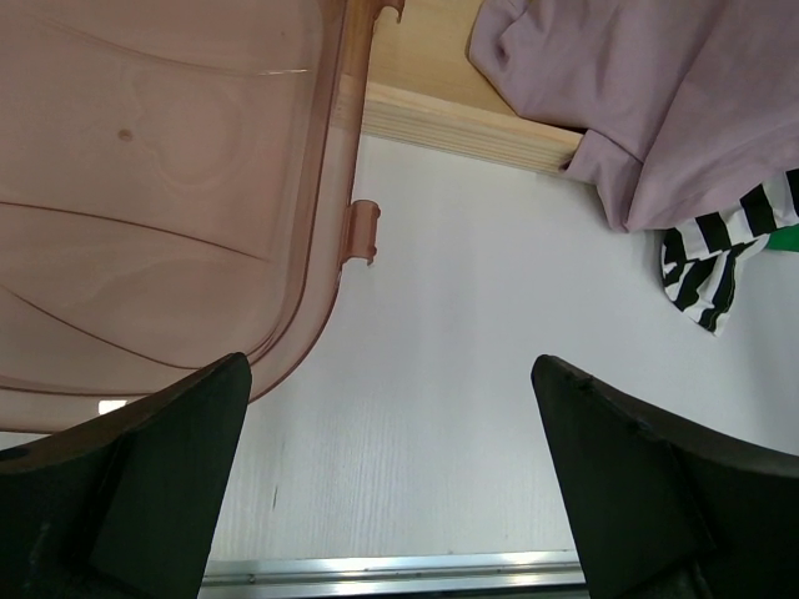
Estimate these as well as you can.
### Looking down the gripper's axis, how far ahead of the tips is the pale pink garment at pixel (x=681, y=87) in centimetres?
32 cm

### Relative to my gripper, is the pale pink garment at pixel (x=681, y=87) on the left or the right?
right

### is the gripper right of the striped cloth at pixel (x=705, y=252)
no

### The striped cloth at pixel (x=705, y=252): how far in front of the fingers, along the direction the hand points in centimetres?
25 cm

